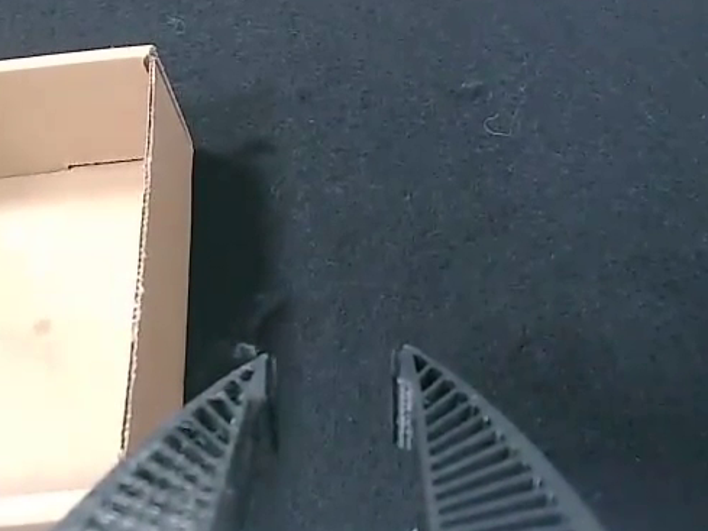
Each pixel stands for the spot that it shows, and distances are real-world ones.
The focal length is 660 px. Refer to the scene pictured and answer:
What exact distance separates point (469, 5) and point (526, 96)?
0.056m

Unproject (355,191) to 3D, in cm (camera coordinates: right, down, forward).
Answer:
(0.1, -2.8, 24.6)

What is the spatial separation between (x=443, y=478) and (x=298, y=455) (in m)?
0.106

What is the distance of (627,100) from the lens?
25.3 centimetres

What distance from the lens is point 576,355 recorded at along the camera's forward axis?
0.679ft

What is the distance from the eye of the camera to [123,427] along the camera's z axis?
0.155 metres

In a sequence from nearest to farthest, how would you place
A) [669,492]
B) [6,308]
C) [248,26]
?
[669,492]
[6,308]
[248,26]

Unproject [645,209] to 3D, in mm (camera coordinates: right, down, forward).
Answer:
(100, -19, 230)

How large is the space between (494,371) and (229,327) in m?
0.089

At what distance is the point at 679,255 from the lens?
220mm

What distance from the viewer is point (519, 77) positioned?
10.39 inches

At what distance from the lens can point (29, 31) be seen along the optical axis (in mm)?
309

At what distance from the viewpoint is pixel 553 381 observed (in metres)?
0.204

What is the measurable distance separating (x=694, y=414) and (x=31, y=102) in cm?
23.9

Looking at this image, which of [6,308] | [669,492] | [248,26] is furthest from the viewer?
[248,26]

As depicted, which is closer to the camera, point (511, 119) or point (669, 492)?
point (669, 492)

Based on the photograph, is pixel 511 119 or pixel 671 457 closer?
pixel 671 457

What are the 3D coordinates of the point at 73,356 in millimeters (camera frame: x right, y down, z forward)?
(-95, 31, 220)

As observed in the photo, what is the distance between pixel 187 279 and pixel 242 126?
73 mm

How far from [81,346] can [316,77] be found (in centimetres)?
14.2

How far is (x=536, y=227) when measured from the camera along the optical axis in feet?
0.756

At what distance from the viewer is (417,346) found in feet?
0.700

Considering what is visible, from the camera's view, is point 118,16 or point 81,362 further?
point 118,16
